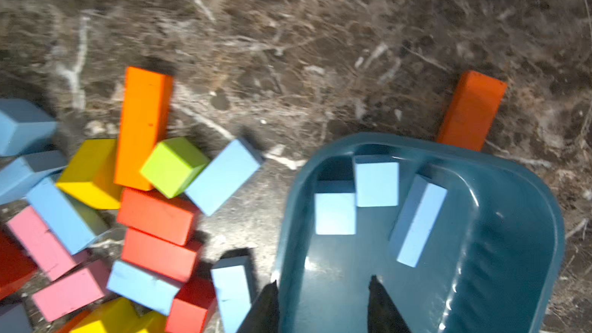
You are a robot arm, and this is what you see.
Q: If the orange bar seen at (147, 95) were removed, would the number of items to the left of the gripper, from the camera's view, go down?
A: yes
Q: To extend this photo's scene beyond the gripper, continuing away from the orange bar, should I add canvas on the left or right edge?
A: right
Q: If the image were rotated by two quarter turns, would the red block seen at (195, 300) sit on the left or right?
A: right
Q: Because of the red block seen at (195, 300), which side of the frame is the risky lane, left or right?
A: left
